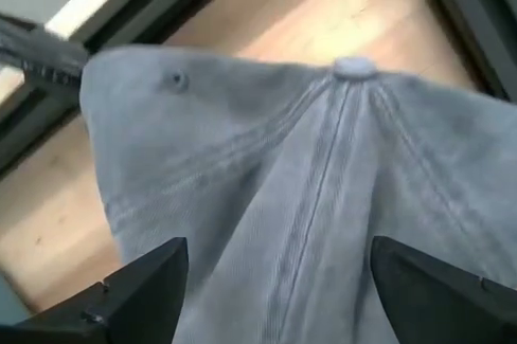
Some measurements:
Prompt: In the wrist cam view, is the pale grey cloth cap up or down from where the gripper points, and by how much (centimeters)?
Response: 2.2 cm up

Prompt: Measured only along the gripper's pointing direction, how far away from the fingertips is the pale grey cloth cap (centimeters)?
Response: 2.3 cm

